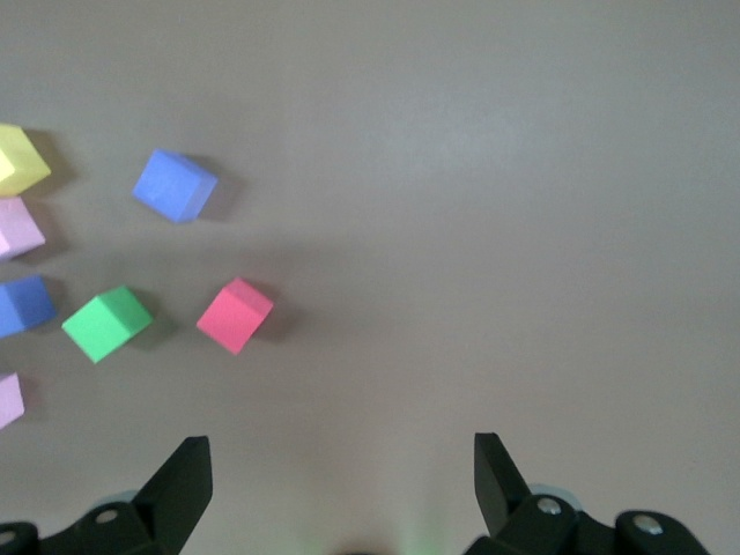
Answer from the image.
> Which side of the image, left or right, is farther from the pale pink matte foam cube seen at x=12, y=382?
Right
> To swap the pink block seen at x=237, y=311 and the pale pink matte foam cube seen at x=12, y=382, which way should someone at the camera slide the pale pink matte foam cube seen at x=12, y=382, right or left?
Right
> To widen the gap between the green block seen at x=113, y=317 and the pink block seen at x=237, y=311, which way in the picture should the green block seen at x=113, y=317 be slid, right or left?
Left
